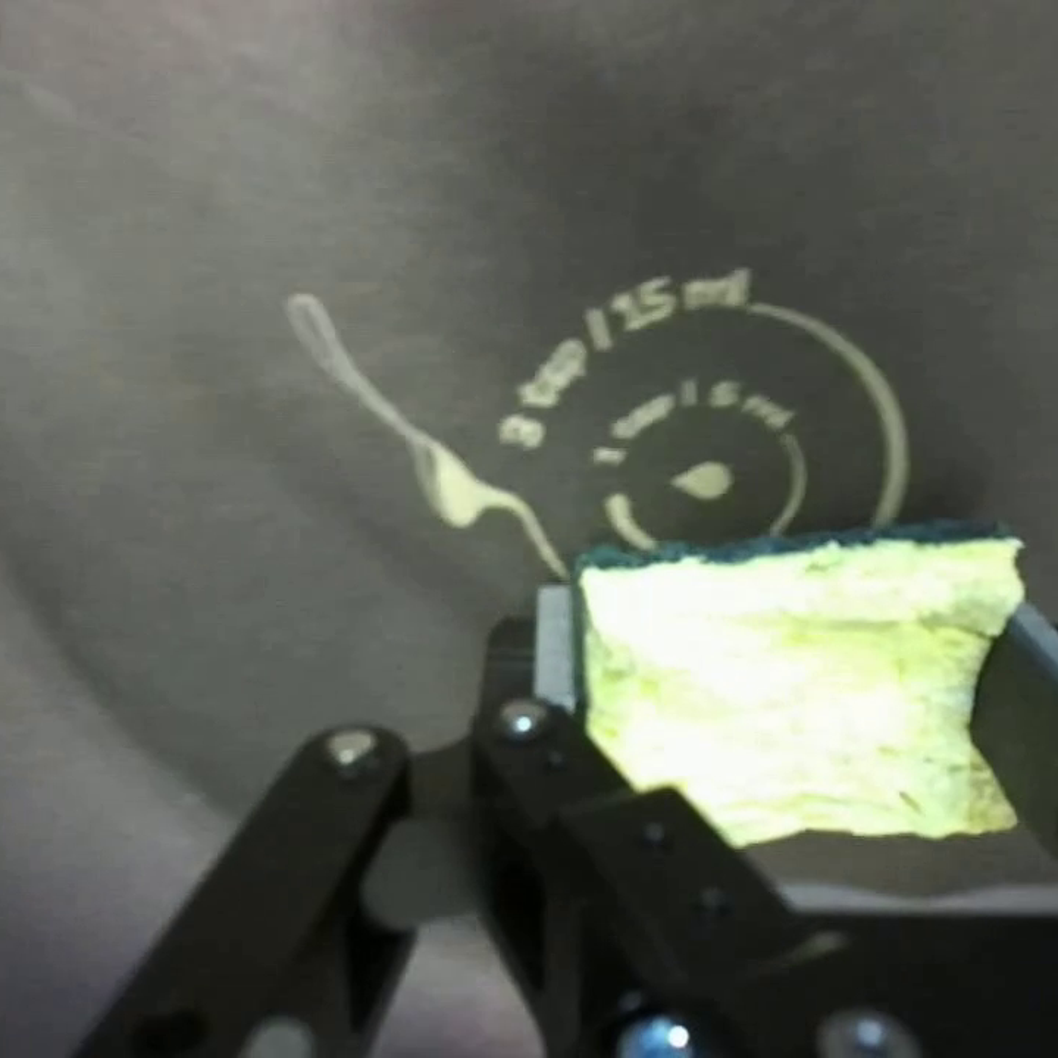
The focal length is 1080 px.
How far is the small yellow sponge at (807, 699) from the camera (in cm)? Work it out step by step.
Actual size ~ 4.3 cm
Endpoints: (797, 544), (817, 829)
Size in the image = sqrt((817 - 797)**2 + (829 - 544)**2) = 286 px
Depth = focal length * actual size / size in the image = 1080 * 4.3 / 286 = 16.2 cm
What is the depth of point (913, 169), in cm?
14.0
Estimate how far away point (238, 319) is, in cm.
15.5
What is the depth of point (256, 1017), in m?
0.082
